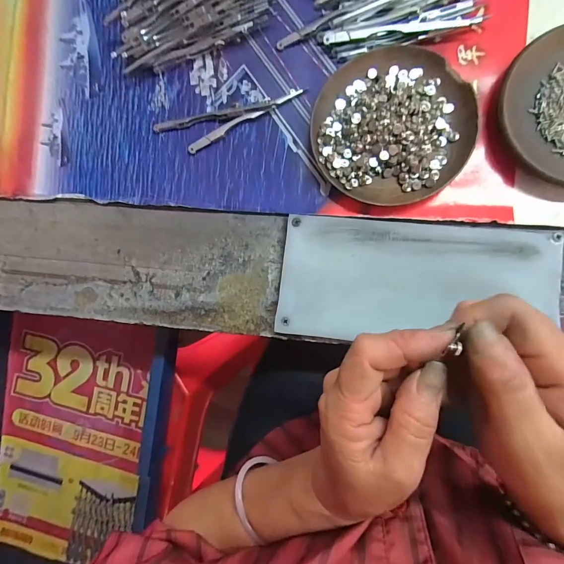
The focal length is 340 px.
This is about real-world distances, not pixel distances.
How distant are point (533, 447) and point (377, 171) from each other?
0.192m

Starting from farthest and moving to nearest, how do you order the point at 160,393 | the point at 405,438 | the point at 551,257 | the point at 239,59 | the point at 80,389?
the point at 80,389 → the point at 160,393 → the point at 239,59 → the point at 551,257 → the point at 405,438

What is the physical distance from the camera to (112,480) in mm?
479

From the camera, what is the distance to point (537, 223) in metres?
0.243

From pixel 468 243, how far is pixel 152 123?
0.278 metres

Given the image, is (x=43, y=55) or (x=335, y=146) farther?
(x=43, y=55)

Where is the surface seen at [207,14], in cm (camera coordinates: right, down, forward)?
(-5.6, -20.2, 25.5)

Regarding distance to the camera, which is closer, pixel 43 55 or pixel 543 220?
pixel 543 220

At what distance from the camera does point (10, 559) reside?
0.515 m

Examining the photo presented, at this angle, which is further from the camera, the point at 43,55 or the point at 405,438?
the point at 43,55

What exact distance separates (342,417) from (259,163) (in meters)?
0.204

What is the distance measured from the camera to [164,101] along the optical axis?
29.3cm

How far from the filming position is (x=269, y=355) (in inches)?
16.24

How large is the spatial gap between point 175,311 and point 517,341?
0.239 meters

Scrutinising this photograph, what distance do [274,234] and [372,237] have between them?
7.8 cm

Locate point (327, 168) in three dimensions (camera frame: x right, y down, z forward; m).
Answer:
(0.035, -0.086, 0.254)

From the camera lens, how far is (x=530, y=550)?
18.7 centimetres

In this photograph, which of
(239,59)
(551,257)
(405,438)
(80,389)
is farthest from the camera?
(80,389)

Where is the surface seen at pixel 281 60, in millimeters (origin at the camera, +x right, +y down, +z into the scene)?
(-1, -182, 277)

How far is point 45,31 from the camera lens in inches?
12.05

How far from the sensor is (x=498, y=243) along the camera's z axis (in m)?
0.244

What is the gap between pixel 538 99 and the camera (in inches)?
9.50

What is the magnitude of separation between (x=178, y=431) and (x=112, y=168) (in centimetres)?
35.5
